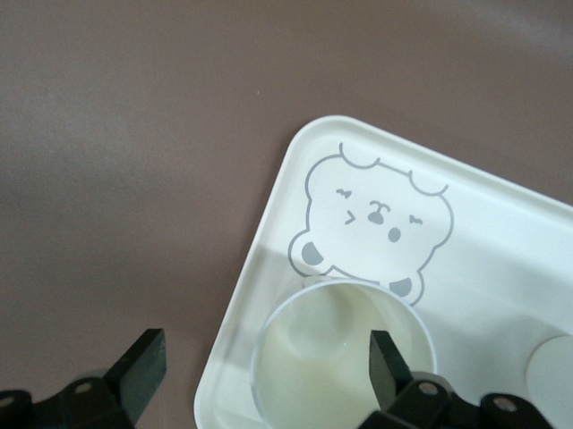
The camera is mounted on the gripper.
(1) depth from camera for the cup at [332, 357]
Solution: 217 millimetres.
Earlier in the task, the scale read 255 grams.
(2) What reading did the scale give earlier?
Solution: 255 grams
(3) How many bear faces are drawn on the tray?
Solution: There is one bear face drawn on the tray.
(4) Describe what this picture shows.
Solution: A white cup sits on a white tray with a cartoon bear drawing, on a plain brown surface, with black gripper fingers at the bottom edge.
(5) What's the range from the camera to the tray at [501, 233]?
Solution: 233 millimetres from the camera.
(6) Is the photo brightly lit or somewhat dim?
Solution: The photo is somewhat dim, with soft lighting.
